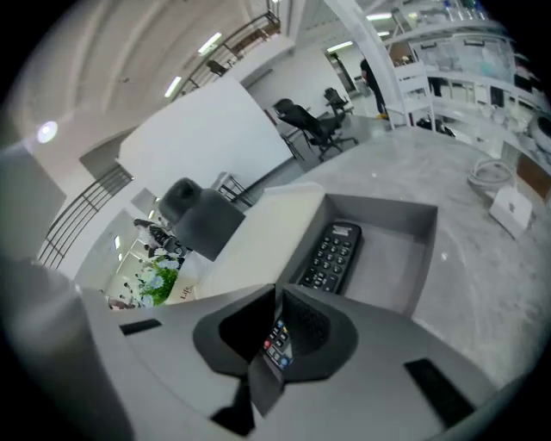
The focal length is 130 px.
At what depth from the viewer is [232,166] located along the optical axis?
2712 millimetres

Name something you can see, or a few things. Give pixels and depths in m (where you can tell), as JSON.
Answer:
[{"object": "black remote", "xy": [331, 256], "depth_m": 0.155}, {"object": "remote control", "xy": [277, 338]}, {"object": "coiled cable", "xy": [491, 177]}]

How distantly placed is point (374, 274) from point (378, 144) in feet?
1.099

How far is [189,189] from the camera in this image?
0.684 feet

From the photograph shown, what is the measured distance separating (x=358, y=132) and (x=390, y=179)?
2.441m

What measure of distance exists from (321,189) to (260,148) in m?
2.743

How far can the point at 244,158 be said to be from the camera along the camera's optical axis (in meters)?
2.587

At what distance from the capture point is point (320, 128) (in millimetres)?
1402

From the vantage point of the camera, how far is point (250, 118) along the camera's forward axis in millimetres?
2048

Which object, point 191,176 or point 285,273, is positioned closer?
point 285,273

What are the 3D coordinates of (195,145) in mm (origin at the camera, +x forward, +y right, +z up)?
(2258, -1778, 1619)

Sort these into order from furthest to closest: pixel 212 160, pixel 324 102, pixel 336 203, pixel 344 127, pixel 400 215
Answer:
pixel 324 102, pixel 212 160, pixel 344 127, pixel 336 203, pixel 400 215

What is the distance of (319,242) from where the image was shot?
176 millimetres

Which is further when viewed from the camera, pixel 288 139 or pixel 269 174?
pixel 269 174

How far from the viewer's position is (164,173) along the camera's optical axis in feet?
8.547

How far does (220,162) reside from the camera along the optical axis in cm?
261.7

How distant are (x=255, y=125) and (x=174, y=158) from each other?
80.82 inches

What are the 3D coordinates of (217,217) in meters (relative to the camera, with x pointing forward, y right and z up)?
(0.232, -0.117, 0.007)
